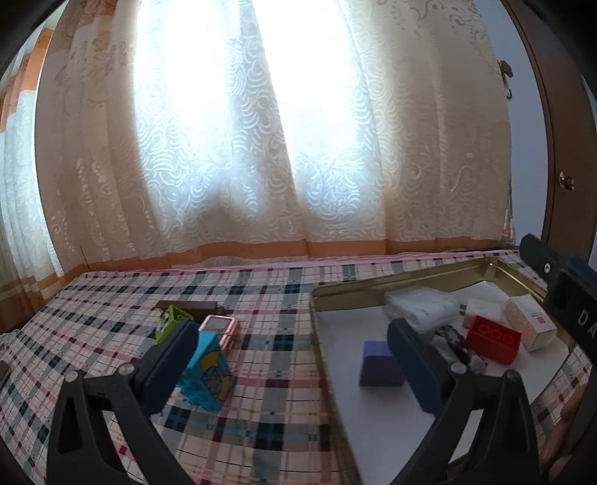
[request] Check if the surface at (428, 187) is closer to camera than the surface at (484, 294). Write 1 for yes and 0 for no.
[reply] 0
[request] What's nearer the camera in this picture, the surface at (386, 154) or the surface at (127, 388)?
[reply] the surface at (127, 388)
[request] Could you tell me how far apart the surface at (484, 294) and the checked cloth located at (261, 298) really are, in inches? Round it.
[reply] 13 inches
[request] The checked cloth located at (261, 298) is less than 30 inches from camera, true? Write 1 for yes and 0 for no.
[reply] 1
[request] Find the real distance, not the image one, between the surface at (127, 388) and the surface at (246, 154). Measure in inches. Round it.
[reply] 13 inches
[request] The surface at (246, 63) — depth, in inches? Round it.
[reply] 10 inches
